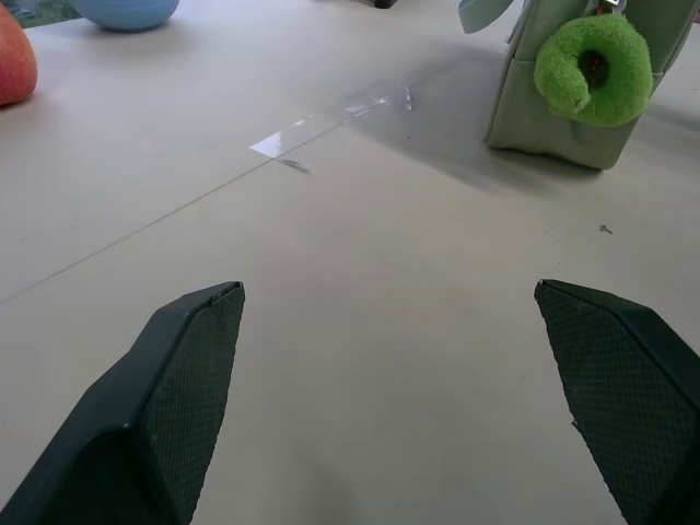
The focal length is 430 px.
- How far is the point at 572,350 away from the point at 450,93?
Options: 152.2 centimeters | 31.6 centimeters | 69.4 centimeters
- 31.6 centimeters
- What is the depth value of the point at 364,66?
Options: 73.9 centimeters | 21.7 centimeters | 40.1 centimeters | 11.8 centimeters
- 40.1 centimeters
- In three-dimensional space, how far apart are the point at 469,141 and the point at 370,83?
Options: 12.2 centimeters | 8.1 centimeters | 3.6 centimeters | 5.4 centimeters
- 12.2 centimeters
- What's the camera's distance to the point at 388,301?
Options: 9.9 centimeters | 35.4 centimeters | 18.7 centimeters
- 18.7 centimeters
- Next: the point at 469,141 or the point at 370,83, which is closer to the camera?
Options: the point at 469,141 | the point at 370,83
- the point at 469,141
- what depth is the point at 450,93 at
Options: 5.5 centimeters | 19.2 centimeters | 35.7 centimeters | 10.3 centimeters
- 35.7 centimeters
- How far from the camera would you say the point at 572,350 is?
Options: 1.9 centimeters | 8.7 centimeters | 4.1 centimeters
- 8.7 centimeters
- What's the z-distance of the point at 219,369 from the camera?
Options: 8.2 centimeters | 11.9 centimeters | 17.1 centimeters | 24.8 centimeters
- 8.2 centimeters
